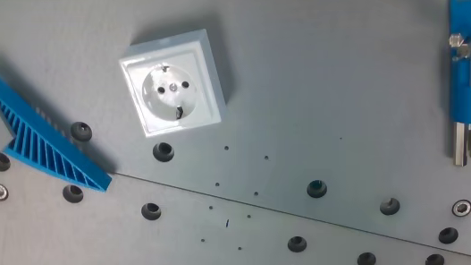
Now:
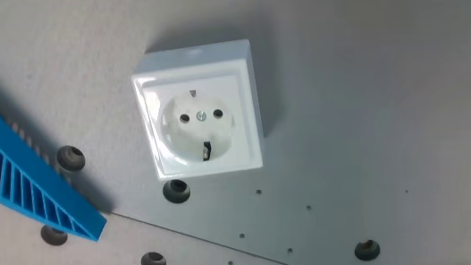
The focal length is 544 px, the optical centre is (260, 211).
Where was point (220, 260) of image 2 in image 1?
[202, 206]
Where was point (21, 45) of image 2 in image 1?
[38, 47]
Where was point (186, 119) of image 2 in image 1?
[162, 91]
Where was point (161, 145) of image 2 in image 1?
[144, 110]
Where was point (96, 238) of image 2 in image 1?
[104, 190]
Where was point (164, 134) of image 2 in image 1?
[145, 101]
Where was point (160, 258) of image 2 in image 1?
[156, 208]
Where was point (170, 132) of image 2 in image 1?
[150, 100]
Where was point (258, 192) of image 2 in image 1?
[226, 148]
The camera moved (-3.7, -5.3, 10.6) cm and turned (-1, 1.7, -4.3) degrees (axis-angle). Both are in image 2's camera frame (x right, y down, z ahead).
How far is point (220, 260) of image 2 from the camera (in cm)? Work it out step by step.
Match in image 1: (202, 206)
Lens distortion: small
Corrected for the turn = (202, 206) rotated by (1, -1.7, 4.3) degrees = (187, 192)
Parallax in y = 192 - 260 = -68 px
Pixels from centre = 192 - 211 = -19 px
Depth = (focal length × move down - pixels from centre × move ahead) / parallax = (544 × (-5.3) - (-19) × 10.6) / (-68) = (-2883.2 - (-201.4)) / (-68) = -2681.8 / (-68) = 39.4 cm
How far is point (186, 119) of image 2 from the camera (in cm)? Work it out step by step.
Match in image 1: (162, 91)
Lens distortion: small
Corrected for the turn = (162, 91) rotated by (1, -1.7, 4.3) degrees = (155, 73)
Parallax in y = 73 - 119 = -46 px
Pixels from centre = 73 - 211 = -138 px
Depth = (focal length × move down - pixels from centre × move ahead) / parallax = (544 × (-5.3) - (-138) × 10.6) / (-46) = (-2883.2 - (-1462.8)) / (-46) = -1420.4 / (-46) = 30.9 cm
